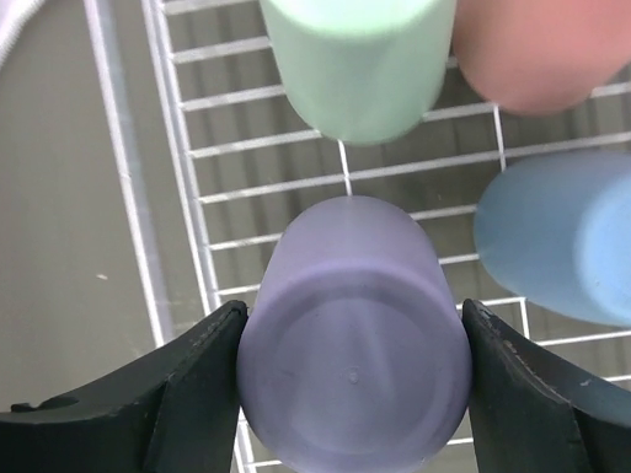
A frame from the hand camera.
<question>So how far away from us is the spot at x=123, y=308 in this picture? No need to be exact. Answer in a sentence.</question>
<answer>It's about 33 cm away.</answer>
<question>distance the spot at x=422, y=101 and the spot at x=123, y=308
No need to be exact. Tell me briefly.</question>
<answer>24 cm or so.</answer>
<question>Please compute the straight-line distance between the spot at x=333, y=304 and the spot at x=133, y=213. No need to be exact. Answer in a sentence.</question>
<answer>I'd say 25 cm.</answer>
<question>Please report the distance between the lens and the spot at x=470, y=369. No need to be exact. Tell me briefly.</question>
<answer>Somewhere near 12 cm.</answer>
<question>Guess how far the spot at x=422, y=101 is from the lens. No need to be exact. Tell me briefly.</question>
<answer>Around 22 cm.</answer>
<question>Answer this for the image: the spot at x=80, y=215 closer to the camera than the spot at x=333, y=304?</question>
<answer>no</answer>
